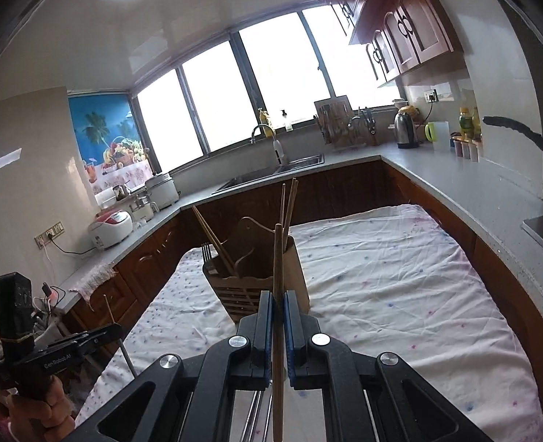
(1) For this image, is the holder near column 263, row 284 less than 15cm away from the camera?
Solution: nope
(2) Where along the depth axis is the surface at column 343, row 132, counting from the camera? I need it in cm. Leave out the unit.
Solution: 150.6
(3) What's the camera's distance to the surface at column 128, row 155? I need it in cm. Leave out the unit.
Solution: 192.1
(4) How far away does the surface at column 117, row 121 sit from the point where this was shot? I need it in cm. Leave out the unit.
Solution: 179.1
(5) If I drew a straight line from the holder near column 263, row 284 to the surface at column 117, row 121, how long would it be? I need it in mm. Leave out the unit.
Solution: 2471
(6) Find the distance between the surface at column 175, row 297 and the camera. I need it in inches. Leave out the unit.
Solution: 21.9
